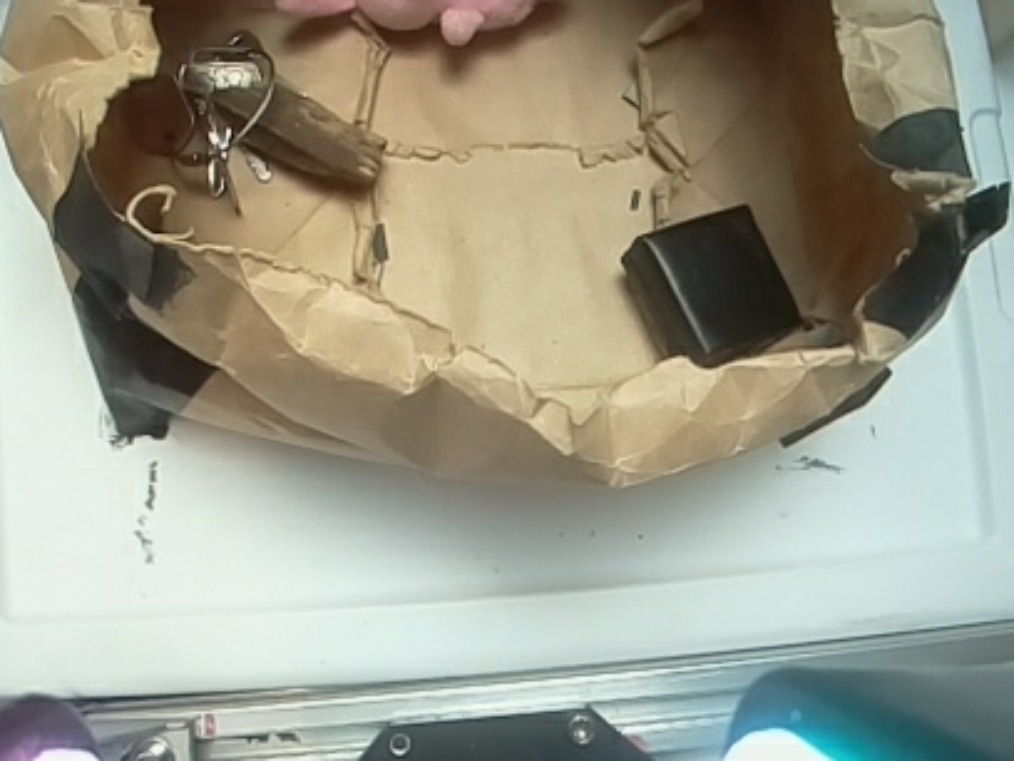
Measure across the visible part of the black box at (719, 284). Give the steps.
Physical size ≈ 4.6 cm
Opposite edges: (645, 320), (773, 259)
Size in the image = √((773 - 645)² + (320 - 259)²) = 142 px
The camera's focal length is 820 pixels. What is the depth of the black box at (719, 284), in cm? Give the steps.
Depth = focal length · physical size / size in the image = 820 · 4.6 / 142 = 26.6 cm
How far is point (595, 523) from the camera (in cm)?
29.4
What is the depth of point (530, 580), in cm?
29.3
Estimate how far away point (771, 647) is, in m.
0.289
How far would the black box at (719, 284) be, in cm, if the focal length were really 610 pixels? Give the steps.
Depth = focal length · physical size / size in the image = 610 · 4.6 / 142 = 19.8 cm
